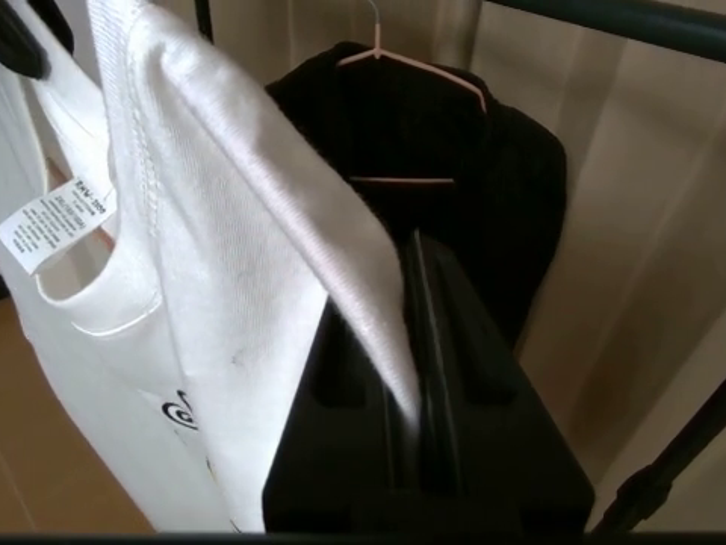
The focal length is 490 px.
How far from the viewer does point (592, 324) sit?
2.369 feet

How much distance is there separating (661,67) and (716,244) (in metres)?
0.199

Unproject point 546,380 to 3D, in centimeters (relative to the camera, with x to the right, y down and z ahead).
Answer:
(32.3, 19.1, 85.8)

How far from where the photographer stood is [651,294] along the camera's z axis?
0.619m

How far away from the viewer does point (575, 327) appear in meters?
0.748

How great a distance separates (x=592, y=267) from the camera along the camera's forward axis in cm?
67.3

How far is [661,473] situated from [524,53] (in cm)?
48.6

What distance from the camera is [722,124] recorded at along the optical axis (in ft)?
1.577

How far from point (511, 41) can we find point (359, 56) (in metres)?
0.250

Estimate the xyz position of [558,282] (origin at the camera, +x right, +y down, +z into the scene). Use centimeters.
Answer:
(29.3, 1.5, 73.2)

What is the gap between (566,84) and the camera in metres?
0.584

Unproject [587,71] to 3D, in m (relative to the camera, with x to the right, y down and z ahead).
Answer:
(0.258, -0.230, 0.560)

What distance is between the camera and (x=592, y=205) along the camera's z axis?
62.5cm

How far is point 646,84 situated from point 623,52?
4.2cm

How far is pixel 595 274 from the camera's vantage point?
2.213ft

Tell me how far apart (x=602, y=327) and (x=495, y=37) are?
16.93 inches

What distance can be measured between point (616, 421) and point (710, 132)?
470 millimetres

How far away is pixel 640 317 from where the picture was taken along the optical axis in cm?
64.6
